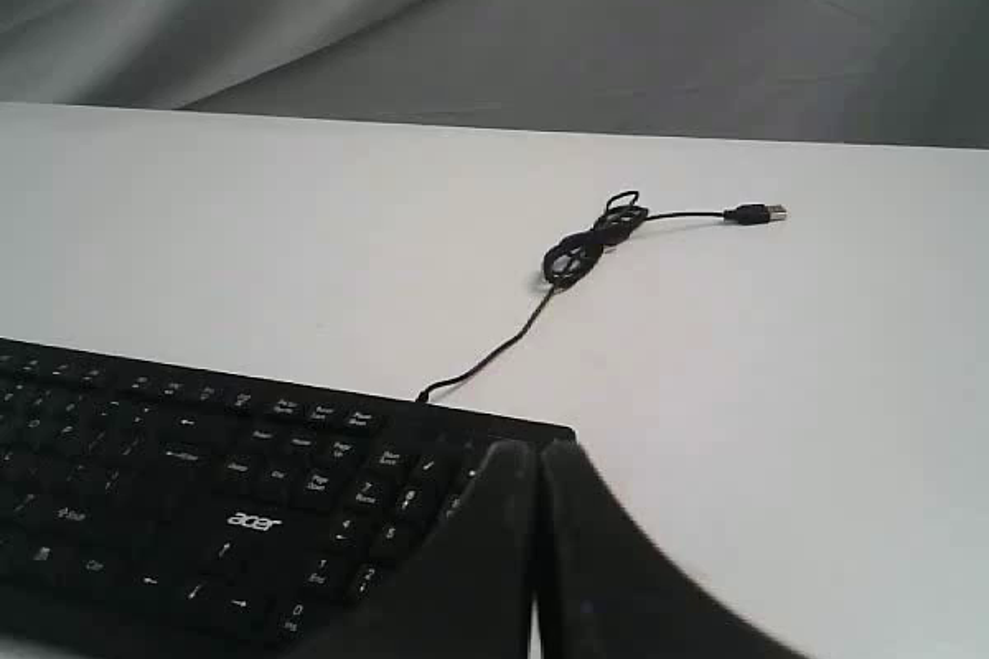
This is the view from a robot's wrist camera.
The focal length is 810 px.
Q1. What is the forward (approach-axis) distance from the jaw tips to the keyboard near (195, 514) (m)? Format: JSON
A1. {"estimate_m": 0.182}

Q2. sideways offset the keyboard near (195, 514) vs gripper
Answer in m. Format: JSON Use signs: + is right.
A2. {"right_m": -0.133}

